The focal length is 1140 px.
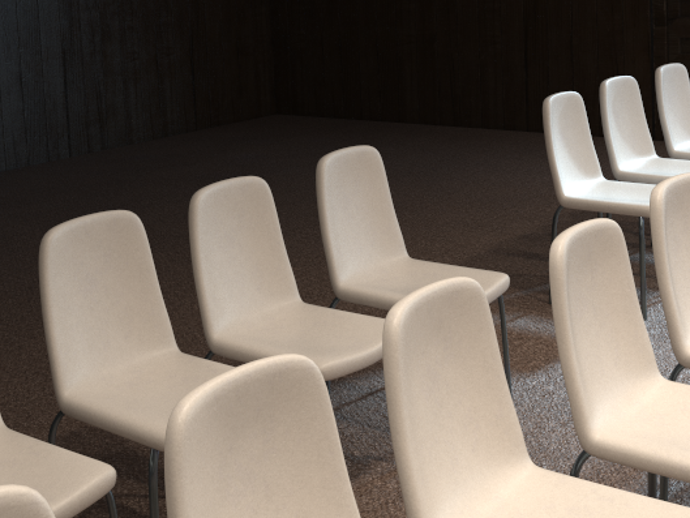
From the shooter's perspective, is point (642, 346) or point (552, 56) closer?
point (642, 346)

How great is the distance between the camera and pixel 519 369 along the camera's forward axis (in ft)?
14.6

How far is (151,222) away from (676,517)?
5.00 metres

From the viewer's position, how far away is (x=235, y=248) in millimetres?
3599

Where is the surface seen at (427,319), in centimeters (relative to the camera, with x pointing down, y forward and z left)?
(12, 238, -16)

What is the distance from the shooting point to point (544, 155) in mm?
8638

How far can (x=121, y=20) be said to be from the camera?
31.5 ft

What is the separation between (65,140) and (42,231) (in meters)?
2.65

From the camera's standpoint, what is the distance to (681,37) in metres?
8.77

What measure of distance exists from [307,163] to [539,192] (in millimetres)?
1990

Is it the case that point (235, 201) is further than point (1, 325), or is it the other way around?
point (1, 325)

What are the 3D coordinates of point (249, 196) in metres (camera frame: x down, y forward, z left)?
(-0.20, 3.62, 0.30)

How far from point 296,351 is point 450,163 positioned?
210 inches

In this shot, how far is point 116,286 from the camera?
10.6ft

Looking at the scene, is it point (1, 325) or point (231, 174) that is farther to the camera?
point (231, 174)

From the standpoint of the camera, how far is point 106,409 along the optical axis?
293cm

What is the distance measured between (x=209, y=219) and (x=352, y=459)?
893mm

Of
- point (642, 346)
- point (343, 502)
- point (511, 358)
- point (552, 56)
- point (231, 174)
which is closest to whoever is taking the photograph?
point (343, 502)

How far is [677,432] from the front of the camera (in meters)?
2.79

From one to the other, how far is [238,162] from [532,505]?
6.62 metres

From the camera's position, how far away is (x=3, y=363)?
183 inches

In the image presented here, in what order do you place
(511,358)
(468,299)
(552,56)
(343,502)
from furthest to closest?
(552,56) > (511,358) > (468,299) > (343,502)

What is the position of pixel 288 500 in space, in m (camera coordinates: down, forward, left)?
(0.41, 2.07, 0.10)
